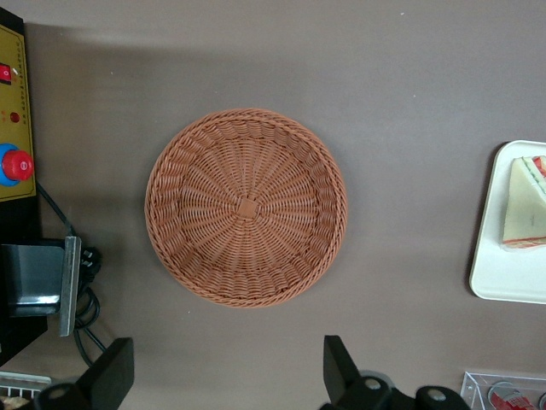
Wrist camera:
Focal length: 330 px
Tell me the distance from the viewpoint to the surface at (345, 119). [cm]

About 51.4cm.

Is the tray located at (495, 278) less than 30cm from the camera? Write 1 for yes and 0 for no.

0

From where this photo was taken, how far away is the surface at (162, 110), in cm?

Estimated at 50.7cm.

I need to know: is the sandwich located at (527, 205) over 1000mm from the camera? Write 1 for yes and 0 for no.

0

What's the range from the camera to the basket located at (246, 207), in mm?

It's roughly 517mm from the lens.

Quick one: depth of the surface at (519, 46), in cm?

I'd estimate 50.1cm.

